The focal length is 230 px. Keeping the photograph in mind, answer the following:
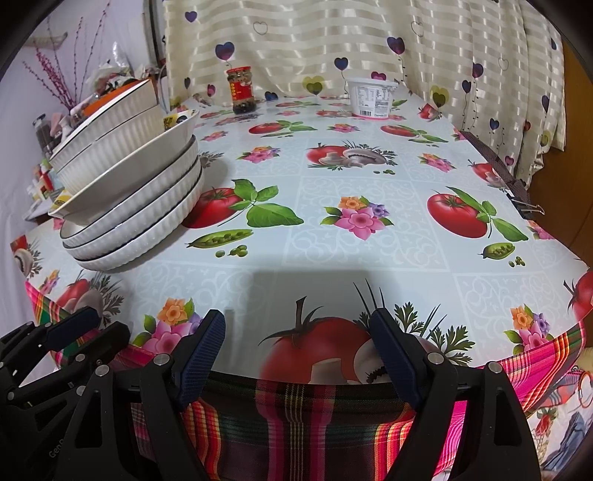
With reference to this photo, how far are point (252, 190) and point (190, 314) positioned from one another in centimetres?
14.4

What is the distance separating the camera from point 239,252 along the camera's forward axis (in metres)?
0.170

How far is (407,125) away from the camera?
1.255 ft

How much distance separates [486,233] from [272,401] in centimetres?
22.4

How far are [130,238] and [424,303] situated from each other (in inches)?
8.37

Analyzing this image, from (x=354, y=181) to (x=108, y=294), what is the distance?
0.266m

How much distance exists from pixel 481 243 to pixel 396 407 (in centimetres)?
15.6

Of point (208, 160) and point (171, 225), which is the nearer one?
point (171, 225)

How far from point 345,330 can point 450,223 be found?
144mm

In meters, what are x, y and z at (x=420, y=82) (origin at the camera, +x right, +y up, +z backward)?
(0.365, 0.495, -0.452)

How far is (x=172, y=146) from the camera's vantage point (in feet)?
0.453

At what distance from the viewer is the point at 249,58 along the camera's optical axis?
504mm

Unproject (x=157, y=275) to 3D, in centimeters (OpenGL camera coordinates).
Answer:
(-11.2, -1.9, -16.0)

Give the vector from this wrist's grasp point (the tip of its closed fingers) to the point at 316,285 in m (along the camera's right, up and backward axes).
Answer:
(0.012, 0.015, -0.015)

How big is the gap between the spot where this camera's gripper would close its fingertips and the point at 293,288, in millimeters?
20

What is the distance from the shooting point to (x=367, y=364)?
10.5 centimetres

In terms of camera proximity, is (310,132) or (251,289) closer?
(251,289)

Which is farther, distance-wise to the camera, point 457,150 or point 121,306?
point 457,150

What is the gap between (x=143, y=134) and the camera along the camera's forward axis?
0.131 metres

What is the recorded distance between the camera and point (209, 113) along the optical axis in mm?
624

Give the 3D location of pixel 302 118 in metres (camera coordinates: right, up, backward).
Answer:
(0.014, 0.276, -0.418)

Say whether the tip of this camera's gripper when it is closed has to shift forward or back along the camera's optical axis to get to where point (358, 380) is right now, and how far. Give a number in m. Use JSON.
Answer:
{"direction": "back", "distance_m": 0.029}

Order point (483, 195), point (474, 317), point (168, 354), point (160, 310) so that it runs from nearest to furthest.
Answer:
point (168, 354), point (474, 317), point (160, 310), point (483, 195)

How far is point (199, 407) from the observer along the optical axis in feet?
0.315

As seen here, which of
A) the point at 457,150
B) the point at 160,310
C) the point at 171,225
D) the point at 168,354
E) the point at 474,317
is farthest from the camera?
the point at 457,150

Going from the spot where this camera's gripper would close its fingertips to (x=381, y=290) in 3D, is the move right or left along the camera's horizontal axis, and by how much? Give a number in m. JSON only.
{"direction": "right", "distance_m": 0.053}

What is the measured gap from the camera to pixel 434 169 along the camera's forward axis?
243mm
